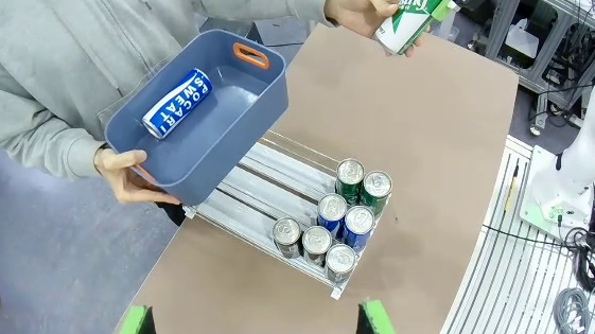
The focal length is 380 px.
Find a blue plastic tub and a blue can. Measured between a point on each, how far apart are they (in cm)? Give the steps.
Blue plastic tub: at (247, 66), depth ≈ 67.2 cm
Blue can: at (169, 111), depth ≈ 63.1 cm
Gap in the image plane ≈ 16.2 cm
Depth gap = 67.2 - 63.1 = 4.1 cm
Total distance = √(gap in the image plane² + depth gap²) = √(16.2² + 4.1²) = 16.7 cm
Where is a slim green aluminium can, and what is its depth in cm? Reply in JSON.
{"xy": [400, 30], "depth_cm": 47.1}
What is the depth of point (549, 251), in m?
0.801
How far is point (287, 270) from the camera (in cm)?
76.4
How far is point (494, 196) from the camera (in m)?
0.891
